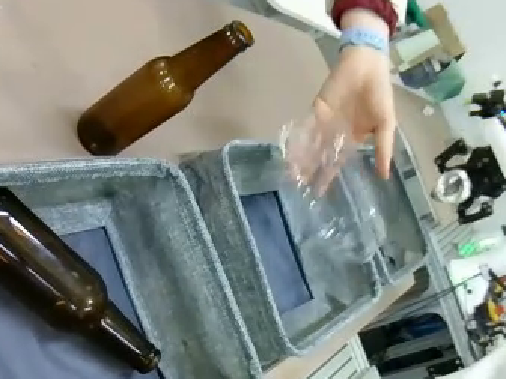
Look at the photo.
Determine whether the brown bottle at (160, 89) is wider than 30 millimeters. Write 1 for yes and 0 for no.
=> 1
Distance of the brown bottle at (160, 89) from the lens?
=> Around 445 millimeters
